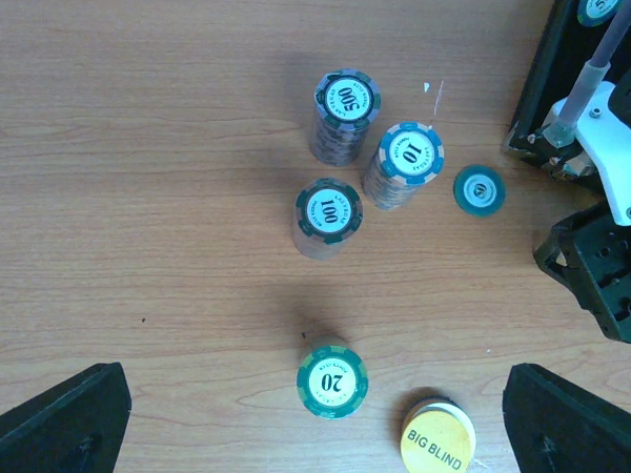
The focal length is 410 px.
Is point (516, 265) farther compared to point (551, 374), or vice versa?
point (516, 265)

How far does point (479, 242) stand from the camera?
0.312 metres

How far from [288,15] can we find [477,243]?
0.235 m

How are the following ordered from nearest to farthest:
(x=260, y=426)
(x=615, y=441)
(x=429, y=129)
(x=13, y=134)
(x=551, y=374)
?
(x=615, y=441), (x=551, y=374), (x=429, y=129), (x=260, y=426), (x=13, y=134)

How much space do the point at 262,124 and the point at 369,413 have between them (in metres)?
0.228

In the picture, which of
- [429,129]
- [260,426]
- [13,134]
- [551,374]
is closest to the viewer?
[551,374]

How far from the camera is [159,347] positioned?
28.8 centimetres

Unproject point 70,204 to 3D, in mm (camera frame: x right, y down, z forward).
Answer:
(-180, -24, 300)

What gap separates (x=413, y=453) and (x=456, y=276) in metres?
0.126

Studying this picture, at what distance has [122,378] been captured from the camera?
3.72 inches

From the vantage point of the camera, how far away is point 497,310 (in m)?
0.305

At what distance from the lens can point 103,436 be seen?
85mm

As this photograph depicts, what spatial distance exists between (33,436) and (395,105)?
1.028 ft

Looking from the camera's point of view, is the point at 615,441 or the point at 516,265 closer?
the point at 615,441

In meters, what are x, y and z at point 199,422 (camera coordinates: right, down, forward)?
(-0.081, 0.129, 0.283)

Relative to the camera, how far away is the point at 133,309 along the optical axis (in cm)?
29.1

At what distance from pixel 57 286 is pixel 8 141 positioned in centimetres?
11.7

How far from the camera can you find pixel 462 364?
29.8cm

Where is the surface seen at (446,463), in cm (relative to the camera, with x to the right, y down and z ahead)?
(8.7, 15.0, 26.8)

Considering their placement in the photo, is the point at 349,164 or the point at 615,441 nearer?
the point at 615,441

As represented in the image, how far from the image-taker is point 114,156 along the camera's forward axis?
30.7 cm

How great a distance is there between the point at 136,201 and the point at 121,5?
0.529 feet

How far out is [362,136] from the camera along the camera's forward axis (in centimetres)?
26.6
